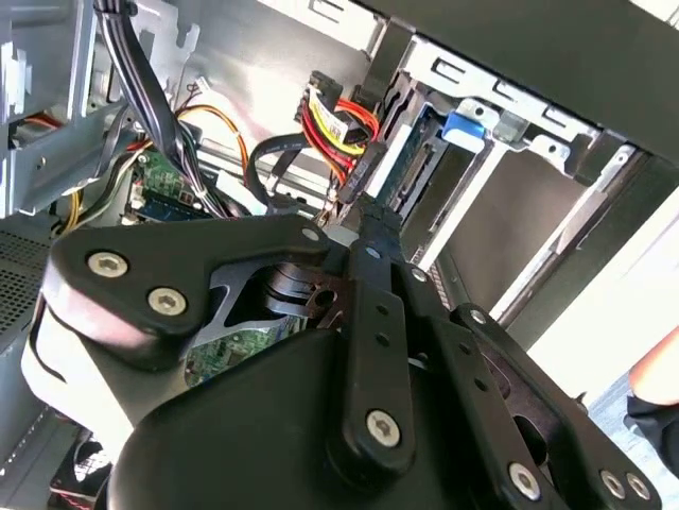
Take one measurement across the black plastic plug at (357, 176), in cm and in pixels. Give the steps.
True span ≈ 2.6 cm
Endpoints: (341, 203), (380, 141)
Span in the image = sqrt((380 - 341)^2 + (203 - 141)^2) = 73 px
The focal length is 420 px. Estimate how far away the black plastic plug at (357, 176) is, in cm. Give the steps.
Depth = focal length * true span / span in the image = 420 * 2.6 / 73 = 15.0 cm
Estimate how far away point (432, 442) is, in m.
0.073
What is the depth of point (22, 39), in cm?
22.4
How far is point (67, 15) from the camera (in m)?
0.254
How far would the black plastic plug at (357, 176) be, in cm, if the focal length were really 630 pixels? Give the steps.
Depth = focal length * true span / span in the image = 630 * 2.6 / 73 = 22.4 cm
